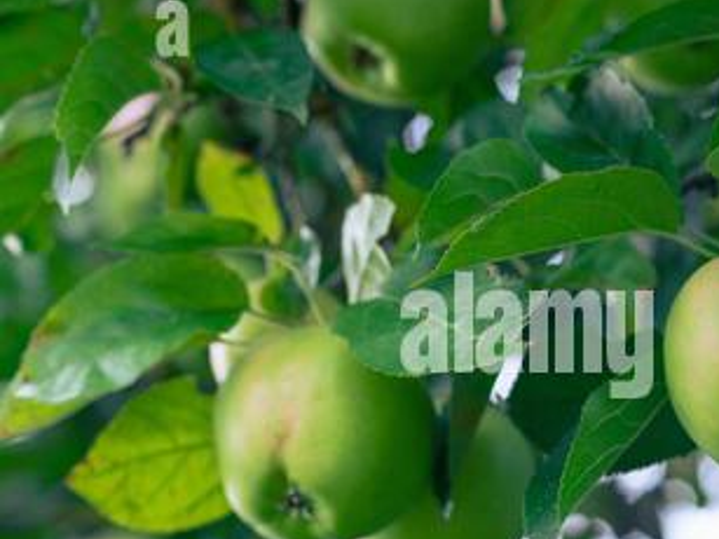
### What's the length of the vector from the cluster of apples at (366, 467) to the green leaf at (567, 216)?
126 mm

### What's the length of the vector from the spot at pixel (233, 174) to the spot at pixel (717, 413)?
369 mm

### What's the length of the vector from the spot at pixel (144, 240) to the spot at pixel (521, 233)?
199 mm

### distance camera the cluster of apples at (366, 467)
832 mm

